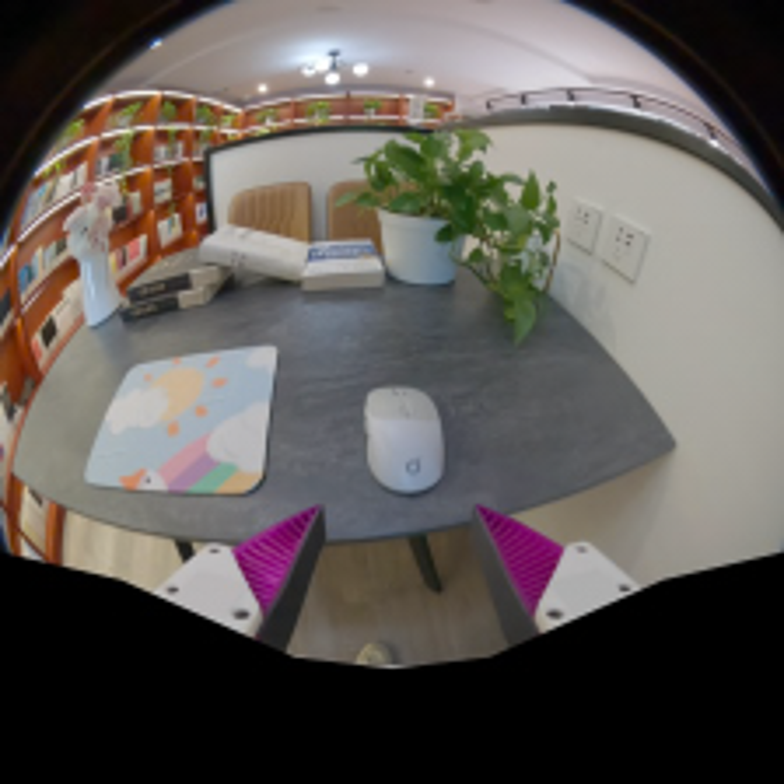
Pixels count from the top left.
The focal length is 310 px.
[request] Does the width of the small pale mouse exceed 0.029 m?
A: No B: Yes
[reply] B
[request] which is deeper the potted plant at (432,194) or the small pale mouse
A: the potted plant B: the small pale mouse
[reply] A
